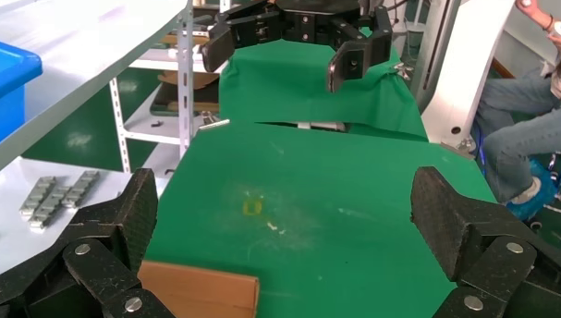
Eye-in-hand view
### What is the depth value of pixel (361, 110)?
~55.9 inches.

### Answer this for the image: pixel (169, 299) closer to the camera than pixel (181, 171)? Reply YES or NO.
YES.

### Work out which of pixel (316, 276) and pixel (256, 217) is closer to the camera.
Pixel (316, 276).

### Distance from pixel (181, 171) to pixel (169, 299)?
~11.3 inches.

### depth from camera for pixel (432, 90)
~76.0 inches.

### What distance separates pixel (432, 84) from the camera?
~75.3 inches.

